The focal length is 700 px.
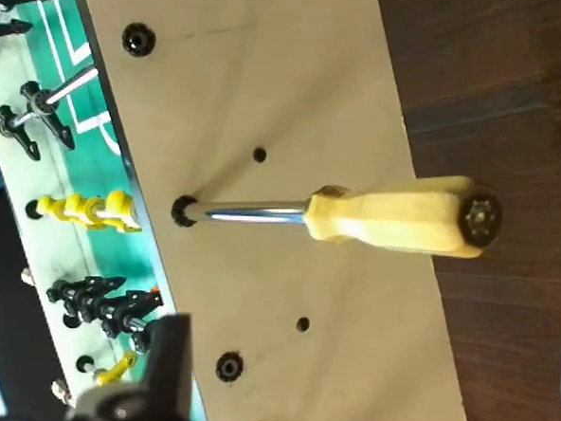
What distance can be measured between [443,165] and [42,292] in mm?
895

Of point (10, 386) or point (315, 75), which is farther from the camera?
point (10, 386)

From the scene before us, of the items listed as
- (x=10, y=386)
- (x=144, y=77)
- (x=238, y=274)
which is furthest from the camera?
(x=10, y=386)

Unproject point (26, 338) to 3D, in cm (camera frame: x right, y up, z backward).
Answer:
(-109.3, -55.1, -290.5)

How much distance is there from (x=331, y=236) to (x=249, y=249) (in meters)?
0.254

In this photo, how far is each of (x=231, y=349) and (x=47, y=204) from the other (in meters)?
0.510

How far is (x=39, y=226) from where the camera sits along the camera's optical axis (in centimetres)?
123.4

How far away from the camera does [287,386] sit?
0.672 metres

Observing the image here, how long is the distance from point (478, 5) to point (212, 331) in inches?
39.11

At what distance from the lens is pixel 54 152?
4.041ft

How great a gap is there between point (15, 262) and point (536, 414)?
7.080 ft

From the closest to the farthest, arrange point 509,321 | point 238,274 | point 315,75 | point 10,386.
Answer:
point 238,274
point 315,75
point 509,321
point 10,386

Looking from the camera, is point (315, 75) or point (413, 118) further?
point (413, 118)

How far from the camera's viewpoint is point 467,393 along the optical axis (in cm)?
173.6

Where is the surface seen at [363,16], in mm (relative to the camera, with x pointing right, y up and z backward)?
(81, 192, -715)

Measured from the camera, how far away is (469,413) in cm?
175.4

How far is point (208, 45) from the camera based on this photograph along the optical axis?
0.630m

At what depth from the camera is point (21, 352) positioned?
289.8cm

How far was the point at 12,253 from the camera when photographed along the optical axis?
2.863 m

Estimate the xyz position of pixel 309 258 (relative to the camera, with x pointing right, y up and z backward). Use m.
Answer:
(0.028, -0.047, -0.684)

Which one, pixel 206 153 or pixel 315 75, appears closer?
pixel 206 153

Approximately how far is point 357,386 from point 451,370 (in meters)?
0.130

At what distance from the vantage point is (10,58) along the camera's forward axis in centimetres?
122.7
